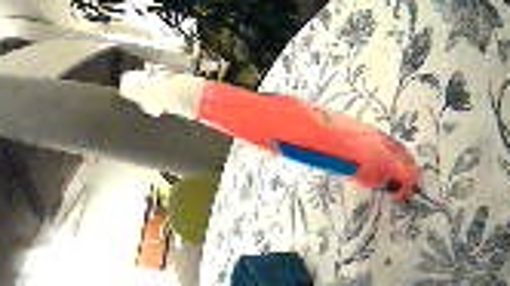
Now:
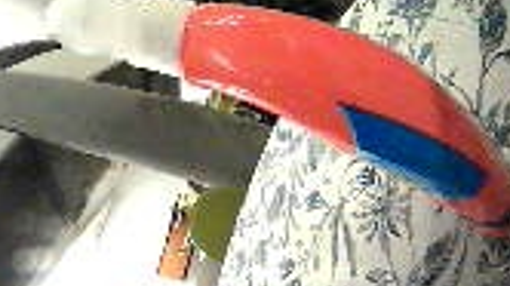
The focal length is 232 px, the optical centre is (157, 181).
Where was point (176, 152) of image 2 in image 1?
[152, 146]
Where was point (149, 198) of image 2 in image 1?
[122, 191]
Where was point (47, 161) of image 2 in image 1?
[23, 161]
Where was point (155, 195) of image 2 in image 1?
[128, 188]
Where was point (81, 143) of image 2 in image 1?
[59, 142]
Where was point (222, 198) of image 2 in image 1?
[195, 187]
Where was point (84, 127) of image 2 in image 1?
[60, 126]
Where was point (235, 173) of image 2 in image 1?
[209, 164]
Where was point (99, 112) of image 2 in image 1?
[76, 110]
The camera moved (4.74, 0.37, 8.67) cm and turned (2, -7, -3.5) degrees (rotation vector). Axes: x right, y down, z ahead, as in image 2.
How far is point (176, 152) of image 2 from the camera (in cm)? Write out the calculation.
Match in image 1: (152, 146)
Lens distortion: small
With the camera's turn undone = (152, 146) rotated by (-2, 7, 3.5) degrees = (182, 155)
Disparity in x = 182 − 176 = 6 px, too small to triangulate
Estimated depth ≈ 170.7 cm
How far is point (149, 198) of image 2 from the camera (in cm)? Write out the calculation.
Match in image 1: (122, 191)
Lens distortion: small
With the camera's turn undone = (122, 191) rotated by (-2, 7, 3.5) degrees = (150, 198)
Disparity in x = 150 − 149 = 1 px, too small to triangulate
Estimated depth ≈ 593.1 cm
